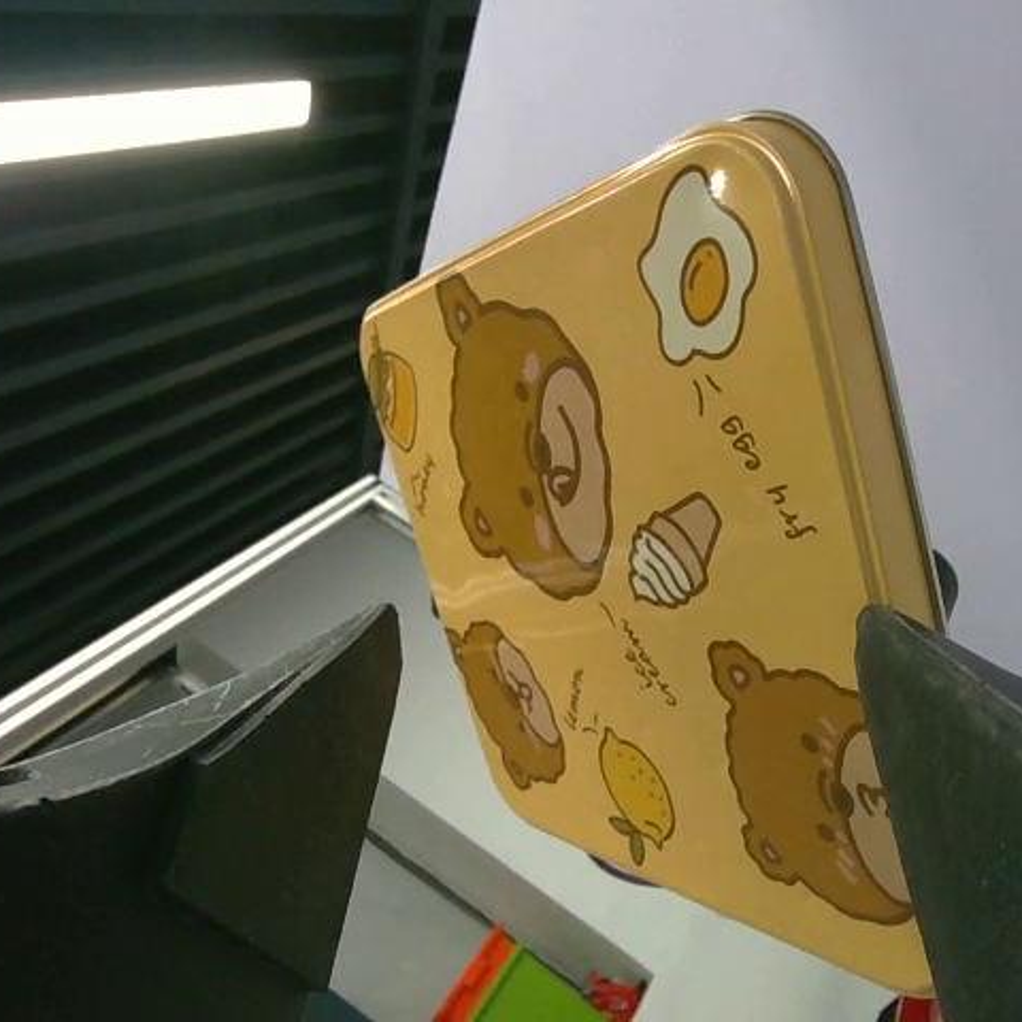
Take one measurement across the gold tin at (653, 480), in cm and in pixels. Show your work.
Real span ~ 18.3 cm
Edge pixels: (585, 189), (759, 927)
Span in pixels = sqrt((759 - 585)**2 + (927 - 189)**2) = 758 px
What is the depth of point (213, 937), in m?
0.084
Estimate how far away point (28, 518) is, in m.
2.318
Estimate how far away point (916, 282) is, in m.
0.628
